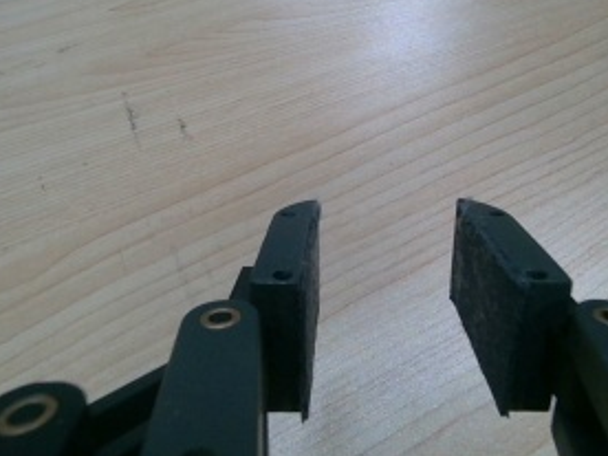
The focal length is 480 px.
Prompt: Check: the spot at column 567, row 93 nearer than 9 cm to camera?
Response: Nope.

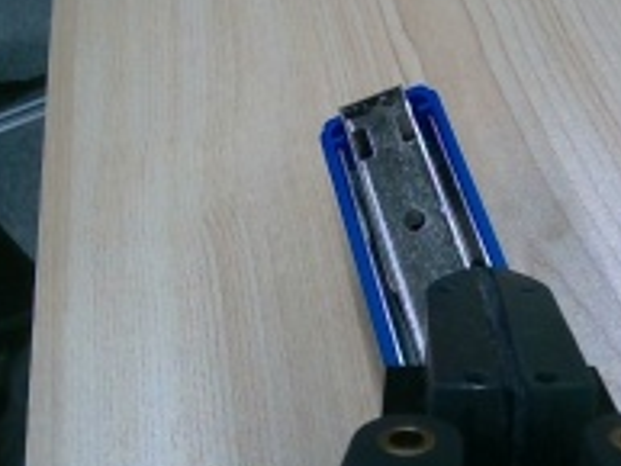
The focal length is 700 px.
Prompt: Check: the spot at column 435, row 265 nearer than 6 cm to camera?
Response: Nope.

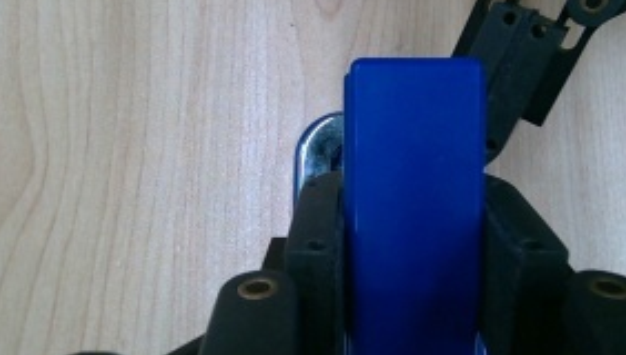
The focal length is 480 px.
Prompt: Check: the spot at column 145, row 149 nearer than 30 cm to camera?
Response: Yep.

